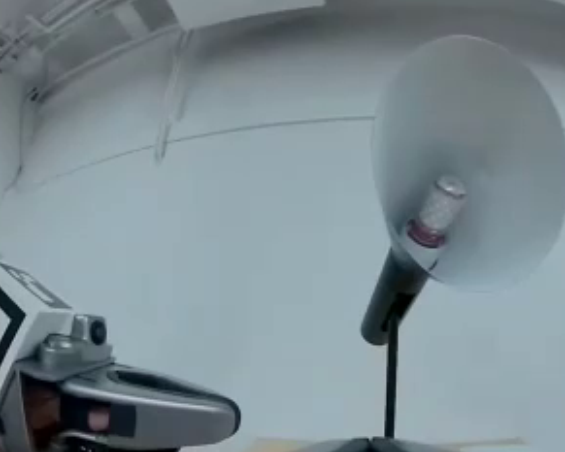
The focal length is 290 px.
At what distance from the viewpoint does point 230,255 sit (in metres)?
1.32

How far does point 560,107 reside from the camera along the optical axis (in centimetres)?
107.8

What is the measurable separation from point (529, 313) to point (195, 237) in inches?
57.88

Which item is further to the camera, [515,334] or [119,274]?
[119,274]

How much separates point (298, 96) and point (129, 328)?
141.1 centimetres

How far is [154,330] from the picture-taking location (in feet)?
4.34

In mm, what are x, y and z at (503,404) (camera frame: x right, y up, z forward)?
(772, -627, 713)

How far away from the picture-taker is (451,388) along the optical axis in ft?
2.66

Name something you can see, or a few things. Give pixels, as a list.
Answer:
- bulb (433, 220)

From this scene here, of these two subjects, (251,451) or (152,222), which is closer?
(251,451)

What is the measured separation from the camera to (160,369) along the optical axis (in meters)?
1.24

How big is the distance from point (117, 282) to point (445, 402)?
63.98 inches

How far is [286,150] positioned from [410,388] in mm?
1171

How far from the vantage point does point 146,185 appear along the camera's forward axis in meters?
1.66

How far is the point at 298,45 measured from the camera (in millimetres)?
1748

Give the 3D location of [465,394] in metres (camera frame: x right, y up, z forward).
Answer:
(0.630, -0.593, 0.783)

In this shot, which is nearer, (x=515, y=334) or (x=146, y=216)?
(x=515, y=334)

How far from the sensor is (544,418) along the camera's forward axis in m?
0.63
